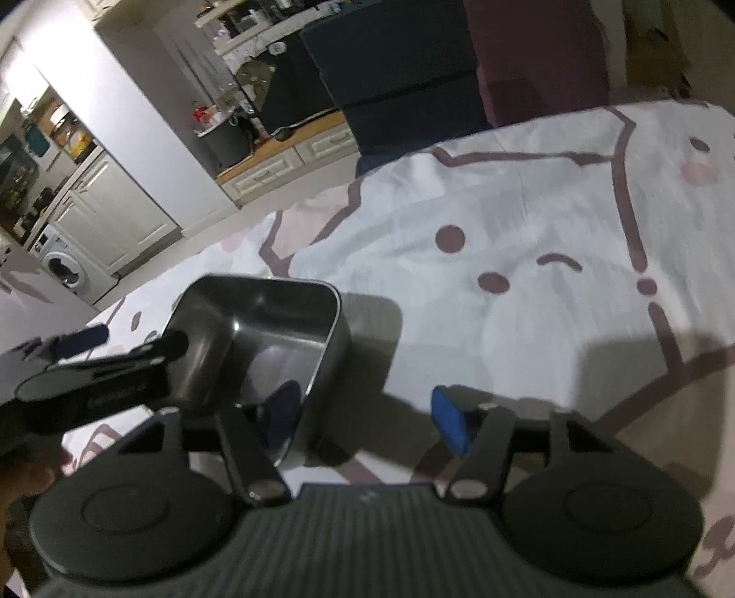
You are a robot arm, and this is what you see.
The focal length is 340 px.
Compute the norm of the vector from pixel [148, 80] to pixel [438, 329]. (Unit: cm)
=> My estimate is 212.9 cm.
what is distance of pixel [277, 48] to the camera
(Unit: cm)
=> It's roughly 130.8 cm from the lens.
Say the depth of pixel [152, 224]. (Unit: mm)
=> 2030 mm or so.
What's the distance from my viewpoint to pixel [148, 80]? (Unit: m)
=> Maybe 1.272 m.
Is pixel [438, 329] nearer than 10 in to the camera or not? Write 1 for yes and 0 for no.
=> 1
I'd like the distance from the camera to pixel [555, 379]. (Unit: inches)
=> It's about 6.7 in away.
